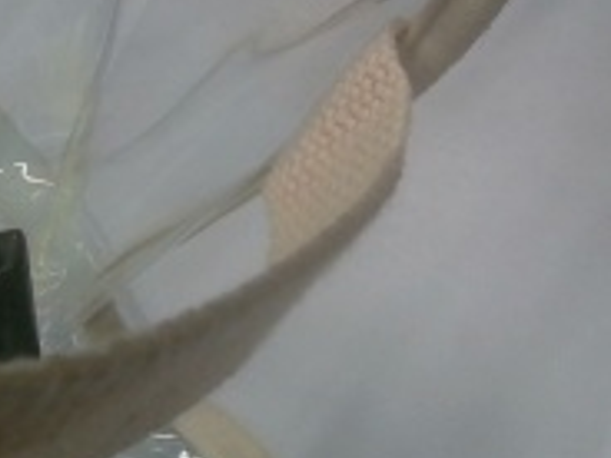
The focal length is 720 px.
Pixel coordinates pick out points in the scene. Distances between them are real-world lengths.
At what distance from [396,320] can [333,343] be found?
2.0cm

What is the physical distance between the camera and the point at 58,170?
24.5cm

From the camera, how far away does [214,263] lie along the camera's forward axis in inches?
8.66

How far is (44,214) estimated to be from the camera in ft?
0.75

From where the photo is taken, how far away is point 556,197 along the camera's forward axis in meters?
0.25

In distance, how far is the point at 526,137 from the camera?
0.905ft

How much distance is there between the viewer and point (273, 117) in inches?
10.91

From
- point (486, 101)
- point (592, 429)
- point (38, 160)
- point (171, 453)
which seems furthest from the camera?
point (486, 101)

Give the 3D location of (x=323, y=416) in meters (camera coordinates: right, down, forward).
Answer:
(0.004, 0.047, 0.183)

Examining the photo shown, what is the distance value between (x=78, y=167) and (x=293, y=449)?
5.10 inches

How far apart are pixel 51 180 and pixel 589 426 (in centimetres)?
18.0

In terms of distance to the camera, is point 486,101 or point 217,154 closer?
point 217,154

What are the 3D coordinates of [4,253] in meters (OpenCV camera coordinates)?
(-0.033, 0.003, 0.079)

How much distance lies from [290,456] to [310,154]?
0.309 feet

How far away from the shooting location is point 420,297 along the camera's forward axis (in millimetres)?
215

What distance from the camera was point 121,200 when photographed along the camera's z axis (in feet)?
0.78

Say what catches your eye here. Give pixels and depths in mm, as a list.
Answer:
- beige rim strap (337, 147): 106 mm

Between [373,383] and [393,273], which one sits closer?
[373,383]
